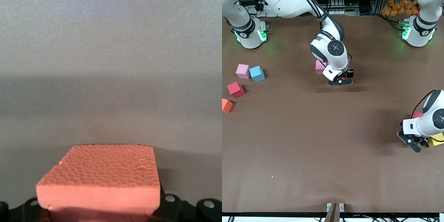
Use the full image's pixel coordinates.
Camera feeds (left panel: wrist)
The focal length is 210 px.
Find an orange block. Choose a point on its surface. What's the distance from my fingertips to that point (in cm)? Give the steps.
Where the fingertips would meet: at (111, 177), depth: about 16.4 cm
Orange block: at (99, 180), depth: about 10.9 cm
Ahead = object depth - fingertip depth = 10.9 - 16.4 = -5.5 cm
Right of the fingertips: about -0.3 cm
Down from the fingertips: about -1.9 cm
Total distance = sqrt(ahead^2 + right^2 + down^2) = sqrt((-5.5)^2 + (-0.3)^2 + (-1.9)^2) = 5.8 cm
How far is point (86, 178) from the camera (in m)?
0.11
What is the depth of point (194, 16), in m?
0.13
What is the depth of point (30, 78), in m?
0.15
